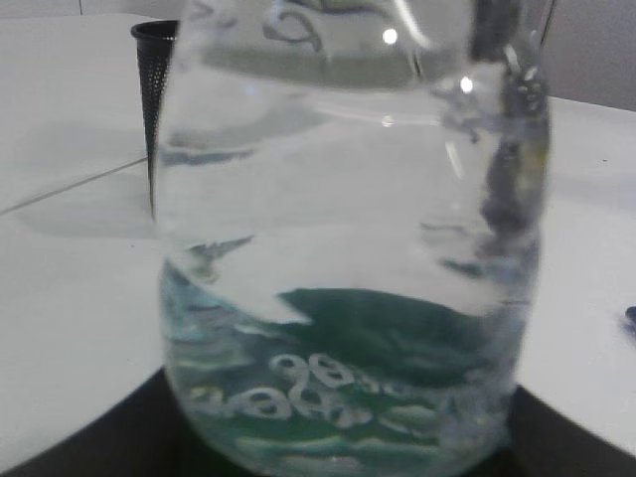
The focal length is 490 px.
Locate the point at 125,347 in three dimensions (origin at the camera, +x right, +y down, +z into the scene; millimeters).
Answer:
(-68, 44, 173)

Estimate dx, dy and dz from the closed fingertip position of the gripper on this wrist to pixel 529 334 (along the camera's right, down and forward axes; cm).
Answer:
(8.3, 1.4, 7.9)

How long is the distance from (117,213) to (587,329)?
0.224m

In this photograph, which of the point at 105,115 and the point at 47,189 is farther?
the point at 105,115

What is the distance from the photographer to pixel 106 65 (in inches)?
19.20

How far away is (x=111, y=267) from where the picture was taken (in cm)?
21.1

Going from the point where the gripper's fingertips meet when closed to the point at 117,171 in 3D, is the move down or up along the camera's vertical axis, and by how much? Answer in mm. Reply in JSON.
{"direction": "up", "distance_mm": 62}

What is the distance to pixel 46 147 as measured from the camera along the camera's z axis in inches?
12.19

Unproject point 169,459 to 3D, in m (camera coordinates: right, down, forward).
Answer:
(-0.021, 0.034, 0.070)

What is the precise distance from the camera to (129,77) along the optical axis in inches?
18.13

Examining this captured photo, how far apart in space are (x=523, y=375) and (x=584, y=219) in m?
0.153

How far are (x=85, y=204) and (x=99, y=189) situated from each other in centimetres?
1.7

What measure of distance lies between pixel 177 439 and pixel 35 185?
23.9cm

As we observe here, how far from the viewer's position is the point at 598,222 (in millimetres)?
291

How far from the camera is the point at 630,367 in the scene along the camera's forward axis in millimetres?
188

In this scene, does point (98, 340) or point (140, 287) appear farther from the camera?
point (140, 287)

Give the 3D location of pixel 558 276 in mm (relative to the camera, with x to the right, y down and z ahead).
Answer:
(116, 26, 237)

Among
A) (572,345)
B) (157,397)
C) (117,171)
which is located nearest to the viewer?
(157,397)

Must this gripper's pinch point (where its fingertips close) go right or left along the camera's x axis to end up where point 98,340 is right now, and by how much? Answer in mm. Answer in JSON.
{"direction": "left", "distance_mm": 80}

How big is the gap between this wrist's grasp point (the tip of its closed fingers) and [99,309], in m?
0.110

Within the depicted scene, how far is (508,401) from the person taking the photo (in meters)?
0.080

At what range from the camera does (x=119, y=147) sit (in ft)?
1.051

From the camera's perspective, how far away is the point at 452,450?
0.093 metres

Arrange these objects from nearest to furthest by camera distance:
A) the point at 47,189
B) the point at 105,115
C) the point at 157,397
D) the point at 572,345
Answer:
the point at 157,397 < the point at 572,345 < the point at 47,189 < the point at 105,115

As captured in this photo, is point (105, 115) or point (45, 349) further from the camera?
point (105, 115)

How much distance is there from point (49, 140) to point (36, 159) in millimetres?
31
